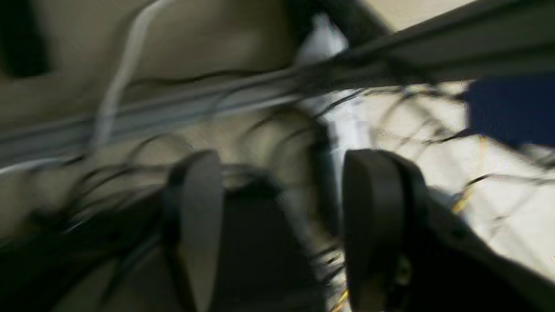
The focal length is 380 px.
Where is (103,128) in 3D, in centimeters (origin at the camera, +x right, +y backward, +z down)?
(-19.9, -45.4, -3.0)

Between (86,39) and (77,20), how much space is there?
0.82 inches

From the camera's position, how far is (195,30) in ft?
1.489

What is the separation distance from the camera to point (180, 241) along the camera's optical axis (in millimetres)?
86

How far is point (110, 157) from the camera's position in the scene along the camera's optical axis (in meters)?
0.462

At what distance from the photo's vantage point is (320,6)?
459 mm

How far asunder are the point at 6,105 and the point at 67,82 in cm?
7.0

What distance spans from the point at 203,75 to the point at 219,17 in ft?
0.216

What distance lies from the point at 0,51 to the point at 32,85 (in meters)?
0.044

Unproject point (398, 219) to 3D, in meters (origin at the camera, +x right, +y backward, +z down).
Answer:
(0.026, -0.081, 0.014)

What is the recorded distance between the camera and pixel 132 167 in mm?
464

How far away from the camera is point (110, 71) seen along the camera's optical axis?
1.472ft

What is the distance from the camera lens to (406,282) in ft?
0.276

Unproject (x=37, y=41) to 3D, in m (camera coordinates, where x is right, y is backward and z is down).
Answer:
(-0.257, -0.435, -0.121)

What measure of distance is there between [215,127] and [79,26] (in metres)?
0.179

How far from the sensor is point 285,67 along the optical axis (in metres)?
0.464

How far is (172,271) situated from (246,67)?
0.395 m

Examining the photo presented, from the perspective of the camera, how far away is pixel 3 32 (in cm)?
43.0
